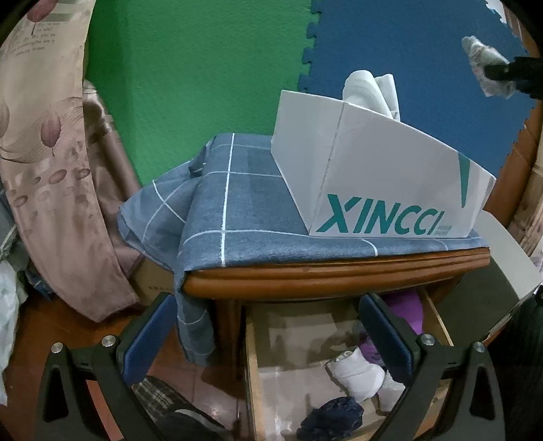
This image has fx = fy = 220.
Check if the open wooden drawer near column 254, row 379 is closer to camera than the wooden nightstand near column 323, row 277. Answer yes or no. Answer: No.
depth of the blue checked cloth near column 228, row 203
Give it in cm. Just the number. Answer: 20.7
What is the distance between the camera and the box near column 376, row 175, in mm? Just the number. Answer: 157
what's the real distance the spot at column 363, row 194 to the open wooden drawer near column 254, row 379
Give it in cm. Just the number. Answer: 22.9
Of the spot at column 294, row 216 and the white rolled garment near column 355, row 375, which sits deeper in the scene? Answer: white rolled garment near column 355, row 375
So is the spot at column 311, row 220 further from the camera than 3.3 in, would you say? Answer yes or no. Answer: Yes.
